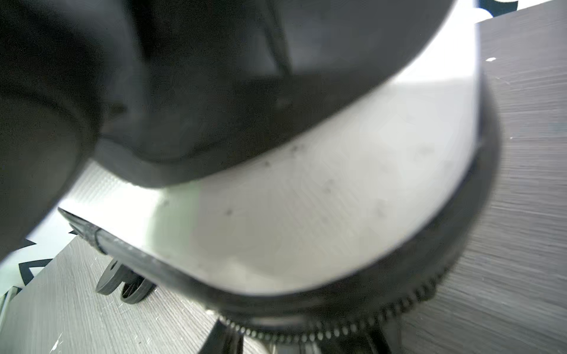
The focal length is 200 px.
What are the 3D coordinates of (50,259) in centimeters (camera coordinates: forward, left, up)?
(51.8, 57.9, -19.9)

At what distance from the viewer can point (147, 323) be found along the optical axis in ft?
0.693

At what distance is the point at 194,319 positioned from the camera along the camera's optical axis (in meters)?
0.188

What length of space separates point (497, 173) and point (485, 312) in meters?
0.096

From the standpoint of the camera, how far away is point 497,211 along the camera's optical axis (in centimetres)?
13.3

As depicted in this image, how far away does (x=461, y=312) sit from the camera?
0.111 m

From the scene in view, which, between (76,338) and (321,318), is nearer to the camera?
(321,318)

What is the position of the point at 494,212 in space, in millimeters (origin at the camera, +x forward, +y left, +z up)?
(133, -149, -22)

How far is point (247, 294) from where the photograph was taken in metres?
0.042

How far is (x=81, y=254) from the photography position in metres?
0.414

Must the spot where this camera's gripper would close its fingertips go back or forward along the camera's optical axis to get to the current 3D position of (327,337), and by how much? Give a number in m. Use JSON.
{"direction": "back", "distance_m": 0.051}

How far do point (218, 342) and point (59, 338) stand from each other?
1.229 ft

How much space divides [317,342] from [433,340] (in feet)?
0.362

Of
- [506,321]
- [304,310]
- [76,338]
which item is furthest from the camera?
[76,338]

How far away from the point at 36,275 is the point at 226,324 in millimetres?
695

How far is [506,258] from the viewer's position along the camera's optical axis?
11.6 centimetres

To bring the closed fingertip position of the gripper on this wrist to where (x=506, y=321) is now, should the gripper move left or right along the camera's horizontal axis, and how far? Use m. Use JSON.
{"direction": "right", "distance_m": 0.122}

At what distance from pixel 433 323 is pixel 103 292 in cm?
33.4

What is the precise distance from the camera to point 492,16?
0.959 feet

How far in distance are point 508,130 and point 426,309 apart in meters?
0.159

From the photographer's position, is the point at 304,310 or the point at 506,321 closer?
the point at 304,310

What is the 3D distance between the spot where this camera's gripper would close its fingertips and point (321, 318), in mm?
60

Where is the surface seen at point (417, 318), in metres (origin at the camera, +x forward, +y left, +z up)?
(0.117, -0.086, -0.078)

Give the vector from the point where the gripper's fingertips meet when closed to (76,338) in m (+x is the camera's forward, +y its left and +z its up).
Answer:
(0.157, 0.246, -0.141)

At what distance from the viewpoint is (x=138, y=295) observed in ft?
0.779

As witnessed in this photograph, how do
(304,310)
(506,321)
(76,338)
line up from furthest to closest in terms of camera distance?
(76,338), (506,321), (304,310)
